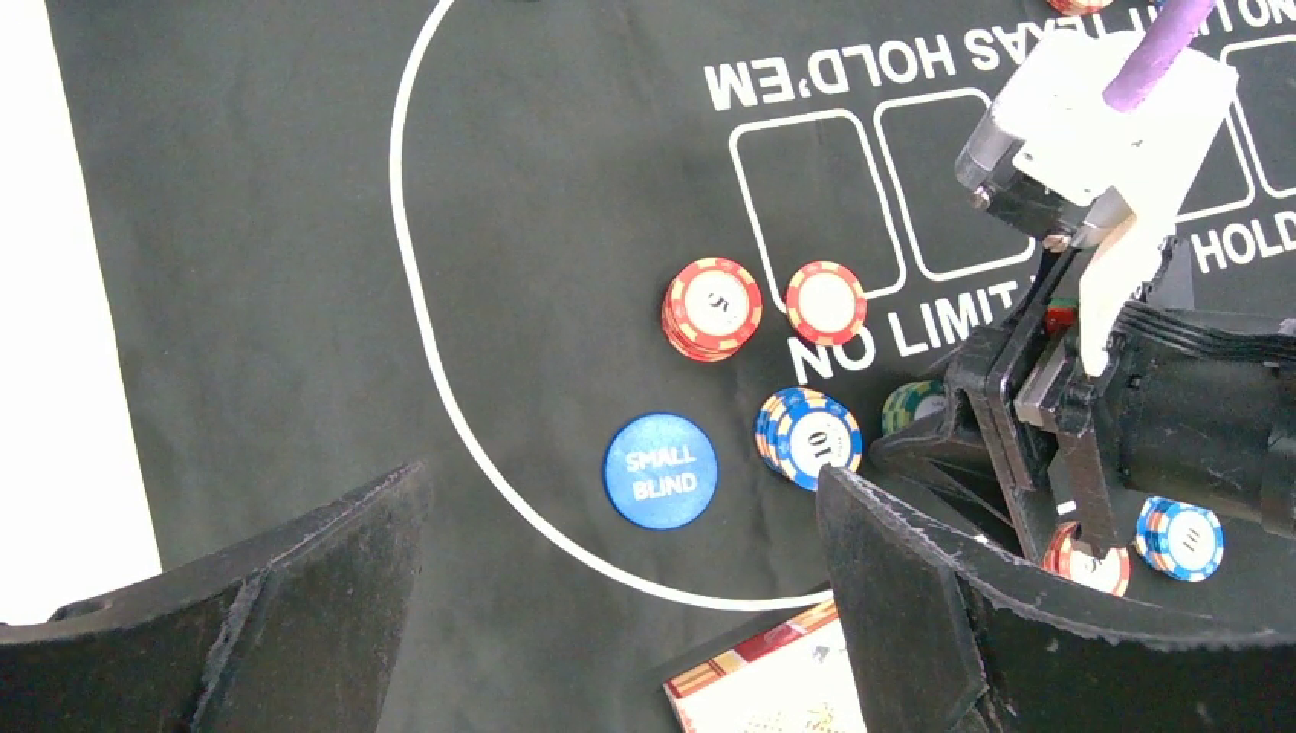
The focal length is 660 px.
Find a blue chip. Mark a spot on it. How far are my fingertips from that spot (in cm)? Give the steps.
Where the fingertips would meet: pixel (622, 480), depth ≈ 14.8 cm
Blue chip: pixel (659, 464), depth ≈ 27.7 cm
Forward = object depth − fingertip depth = 27.7 − 14.8 = 12.9 cm
Right of the fingertips ≈ 0.8 cm
Down from the fingertips ≈ 1.5 cm
Total distance = √(forward² + right² + down²) = √(12.9² + 0.8² + 1.5²) = 13.0 cm
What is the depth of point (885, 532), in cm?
10.6
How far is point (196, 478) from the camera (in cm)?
24.3
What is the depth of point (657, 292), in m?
0.290
